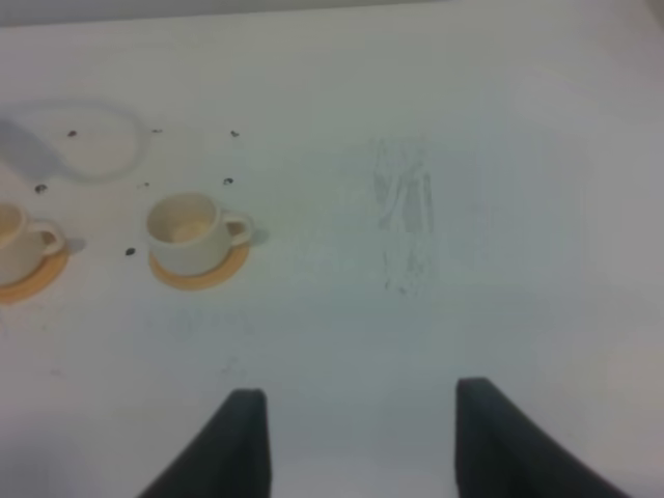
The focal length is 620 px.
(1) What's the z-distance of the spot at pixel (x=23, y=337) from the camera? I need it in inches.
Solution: About 17.0 inches.
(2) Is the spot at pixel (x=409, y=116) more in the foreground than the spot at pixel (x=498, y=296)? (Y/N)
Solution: N.
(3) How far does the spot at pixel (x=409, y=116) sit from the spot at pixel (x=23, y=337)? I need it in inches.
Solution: About 13.9 inches.
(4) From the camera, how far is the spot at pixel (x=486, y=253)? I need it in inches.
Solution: About 17.4 inches.
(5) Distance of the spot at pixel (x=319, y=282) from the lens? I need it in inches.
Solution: About 17.3 inches.
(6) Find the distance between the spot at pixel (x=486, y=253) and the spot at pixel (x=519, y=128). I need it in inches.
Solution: About 5.7 inches.
